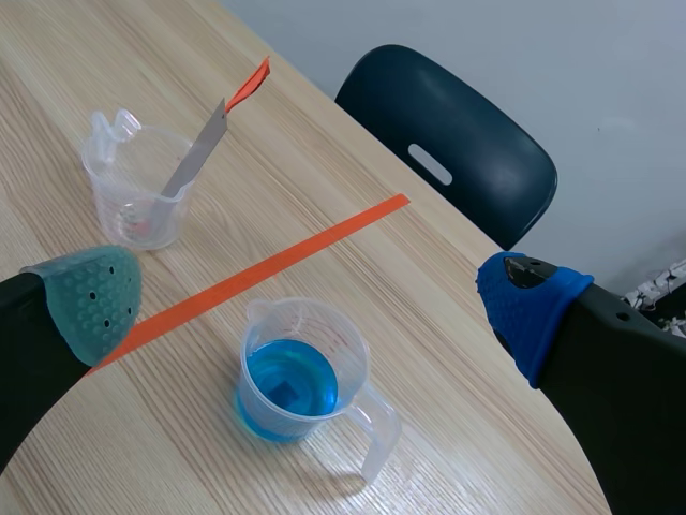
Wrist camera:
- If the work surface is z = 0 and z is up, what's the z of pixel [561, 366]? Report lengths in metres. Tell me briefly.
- Its height is 0.291 m.
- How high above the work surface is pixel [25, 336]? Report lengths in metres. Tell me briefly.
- Its height is 0.268 m.
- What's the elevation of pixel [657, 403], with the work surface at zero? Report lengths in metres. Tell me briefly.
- It's 0.309 m up.
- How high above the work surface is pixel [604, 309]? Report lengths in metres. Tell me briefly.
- It's 0.307 m up.
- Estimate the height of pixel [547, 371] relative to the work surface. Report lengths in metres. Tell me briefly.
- It's 0.286 m up.
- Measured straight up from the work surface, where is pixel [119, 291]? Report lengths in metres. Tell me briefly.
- It's 0.258 m up.
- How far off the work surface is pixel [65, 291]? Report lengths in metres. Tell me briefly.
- It's 0.269 m up.
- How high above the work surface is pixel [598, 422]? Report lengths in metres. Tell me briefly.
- Its height is 0.294 m.
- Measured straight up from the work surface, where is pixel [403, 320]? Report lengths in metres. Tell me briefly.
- Its height is 0.000 m.
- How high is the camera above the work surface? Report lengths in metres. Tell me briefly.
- The camera is at 0.353 m.
